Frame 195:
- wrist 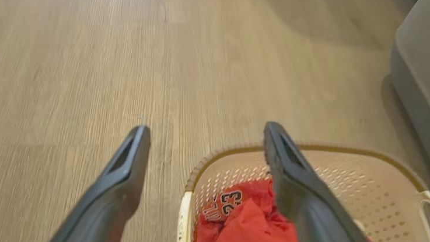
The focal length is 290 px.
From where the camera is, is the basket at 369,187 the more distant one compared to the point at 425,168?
No
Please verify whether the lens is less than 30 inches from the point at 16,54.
Yes
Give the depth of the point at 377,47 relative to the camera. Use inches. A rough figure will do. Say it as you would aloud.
Twenty-eight inches
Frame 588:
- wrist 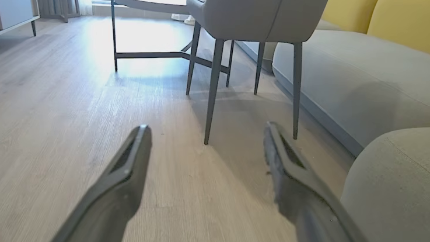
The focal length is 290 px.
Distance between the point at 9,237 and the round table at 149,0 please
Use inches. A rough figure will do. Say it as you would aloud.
Forty-nine inches
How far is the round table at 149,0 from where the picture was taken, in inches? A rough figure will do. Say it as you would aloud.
Sixty inches
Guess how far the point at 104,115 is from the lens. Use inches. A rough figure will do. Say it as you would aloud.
Fifty-three inches
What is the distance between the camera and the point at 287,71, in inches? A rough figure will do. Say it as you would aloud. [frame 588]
Sixty-six inches
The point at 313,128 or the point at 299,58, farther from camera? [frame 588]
The point at 313,128
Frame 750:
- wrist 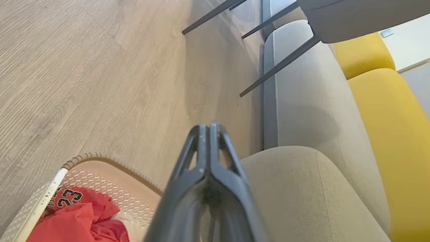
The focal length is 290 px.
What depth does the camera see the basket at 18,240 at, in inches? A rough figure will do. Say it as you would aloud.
Twelve inches
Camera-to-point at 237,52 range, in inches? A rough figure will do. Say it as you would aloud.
Fifty-eight inches
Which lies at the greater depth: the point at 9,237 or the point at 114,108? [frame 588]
The point at 114,108
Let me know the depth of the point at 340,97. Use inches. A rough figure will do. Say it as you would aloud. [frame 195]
Twenty-four inches
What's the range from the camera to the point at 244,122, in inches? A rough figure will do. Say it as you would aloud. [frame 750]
Forty-nine inches
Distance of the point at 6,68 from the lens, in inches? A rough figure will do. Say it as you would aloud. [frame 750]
Twenty-one inches
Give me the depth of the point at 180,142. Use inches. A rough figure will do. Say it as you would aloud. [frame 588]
Forty-six inches
